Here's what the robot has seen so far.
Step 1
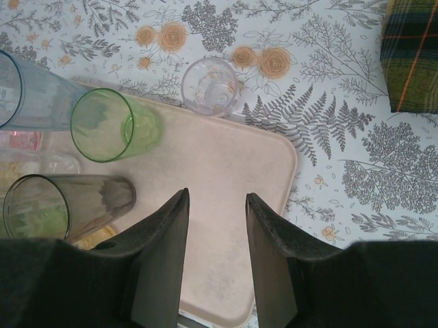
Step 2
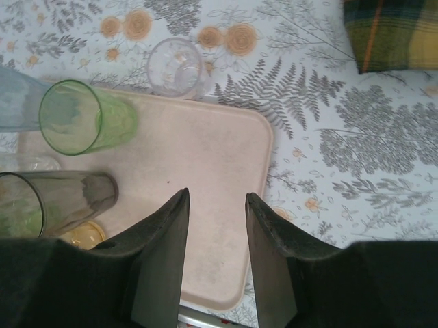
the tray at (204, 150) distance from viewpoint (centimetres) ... 35.5
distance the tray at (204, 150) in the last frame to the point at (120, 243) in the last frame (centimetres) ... 28.2
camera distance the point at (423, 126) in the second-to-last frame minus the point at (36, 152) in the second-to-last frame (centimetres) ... -12.3
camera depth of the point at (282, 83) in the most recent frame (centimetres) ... 33.1
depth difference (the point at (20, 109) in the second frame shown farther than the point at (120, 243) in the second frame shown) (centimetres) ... 22.8
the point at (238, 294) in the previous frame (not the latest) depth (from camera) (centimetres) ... 36.1
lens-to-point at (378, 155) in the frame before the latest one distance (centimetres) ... 31.8
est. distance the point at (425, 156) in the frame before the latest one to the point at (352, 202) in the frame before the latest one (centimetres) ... 9.6
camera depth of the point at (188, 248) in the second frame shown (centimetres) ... 37.0
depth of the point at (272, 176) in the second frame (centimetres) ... 34.1
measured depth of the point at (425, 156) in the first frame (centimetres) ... 30.6
